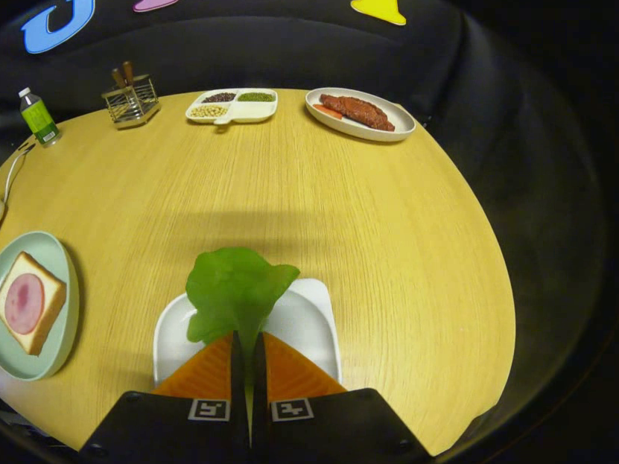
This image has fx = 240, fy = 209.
At what distance from the camera does the spot at pixel [61, 193] appear, in centimetres?
Answer: 23.0 cm
At what distance from the camera does the pale wood-grain worktop near [252, 184] appear, in centimetres?
Answer: 28.3 cm
At what distance from the camera does the pale green round plate near [55, 247] appear, in centimetres?
Answer: 16.0 cm
At what distance from the camera does the white rounded-square tray near [316, 318] appear, in centimetres?
Answer: 19.0 cm
At what distance from the camera does the spot at pixel [127, 108] appear, in centimetres?
Answer: 31.3 cm
At what distance from the camera does the spot at pixel [438, 310] appear, in centimetres?
Answer: 21.5 cm
Pick the nearer of the spot at pixel [108, 283] and the spot at pixel [276, 406].
Answer: The spot at pixel [276, 406]
